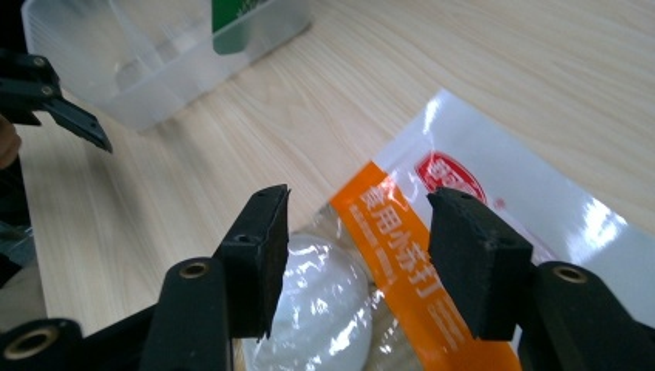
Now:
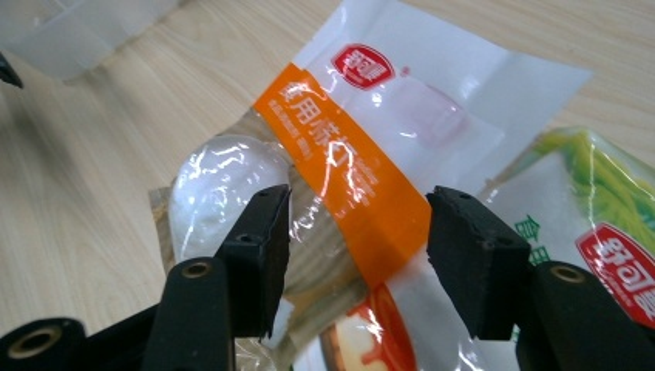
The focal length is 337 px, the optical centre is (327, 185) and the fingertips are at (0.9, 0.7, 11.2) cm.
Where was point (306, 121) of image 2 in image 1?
[386, 230]
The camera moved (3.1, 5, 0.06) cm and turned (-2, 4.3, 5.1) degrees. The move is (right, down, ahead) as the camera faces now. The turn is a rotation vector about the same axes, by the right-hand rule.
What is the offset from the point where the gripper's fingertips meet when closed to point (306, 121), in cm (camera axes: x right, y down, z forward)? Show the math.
Match in image 1: (386, 230)
Lens distortion: small
Without the rotation = (386, 230) rotated by (2, -4.3, -5.1) degrees = (363, 213)
Shift in y = 213 − 121 = 92 px
Pixels from centre = 213 − 185 = 28 px
Depth = (focal length × move down − pixels from centre × move ahead) ÷ shift = (337 × 5 − 28 × 0.06) ÷ 92 = (1685 − 1.68) ÷ 92 = 1683.32 ÷ 92 = 18.3 cm
Right of the camera = (x − centre x) × depth ÷ focal length = (306 − 327) × 18.3 ÷ 337 = -1.1 cm
Down from the camera = (y − centre y) × depth ÷ focal length = (121 − 185) × 18.3 ÷ 337 = -3.5 cm
From the fingertips = (right, down, depth) − fingertips = (-1.1, -3.5, 18.3) − (0.9, 0.7, 11.2) = (-2.0, -4.2, 7.1) cm
If I closed now, would that point be between the fingertips? no
